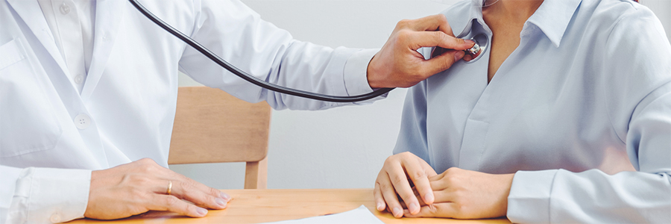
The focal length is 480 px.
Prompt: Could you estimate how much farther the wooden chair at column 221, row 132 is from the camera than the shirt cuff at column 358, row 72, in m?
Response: Approx. 0.269 meters.

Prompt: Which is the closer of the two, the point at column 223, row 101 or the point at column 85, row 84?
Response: The point at column 85, row 84.

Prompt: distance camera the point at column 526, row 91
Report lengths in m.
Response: Approx. 0.538 meters.

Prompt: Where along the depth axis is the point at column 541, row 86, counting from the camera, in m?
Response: Approx. 0.531 meters.

